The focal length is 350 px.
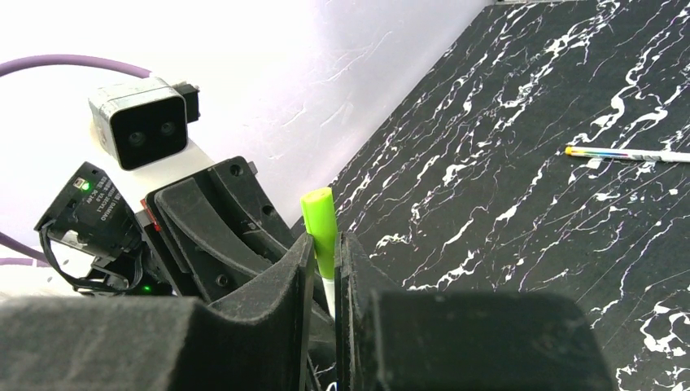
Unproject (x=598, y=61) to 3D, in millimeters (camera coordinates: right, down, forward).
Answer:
(342, -186, 471)

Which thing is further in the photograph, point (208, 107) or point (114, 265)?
point (208, 107)

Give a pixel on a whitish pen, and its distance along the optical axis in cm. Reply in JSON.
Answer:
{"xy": [631, 155], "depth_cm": 36.9}

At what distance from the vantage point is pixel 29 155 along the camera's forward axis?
1.906 feet

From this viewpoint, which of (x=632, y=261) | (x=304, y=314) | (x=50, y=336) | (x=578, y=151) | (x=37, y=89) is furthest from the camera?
(x=37, y=89)

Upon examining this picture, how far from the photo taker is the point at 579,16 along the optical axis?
53.9 cm

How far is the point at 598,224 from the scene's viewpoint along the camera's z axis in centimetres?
36.3

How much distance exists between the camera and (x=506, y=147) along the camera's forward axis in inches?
19.60

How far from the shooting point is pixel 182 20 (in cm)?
57.9

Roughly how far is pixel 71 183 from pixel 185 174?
0.264 ft

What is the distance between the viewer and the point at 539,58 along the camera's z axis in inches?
21.58

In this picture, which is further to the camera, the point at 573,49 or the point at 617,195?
the point at 573,49

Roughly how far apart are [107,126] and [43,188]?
59.0 centimetres

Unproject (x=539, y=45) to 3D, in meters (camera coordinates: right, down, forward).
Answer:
(0.313, -0.248, 0.563)

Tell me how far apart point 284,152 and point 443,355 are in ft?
2.388

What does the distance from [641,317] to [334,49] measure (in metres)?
0.617

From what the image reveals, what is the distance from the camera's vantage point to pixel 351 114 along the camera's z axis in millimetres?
756

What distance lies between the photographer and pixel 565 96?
477 millimetres
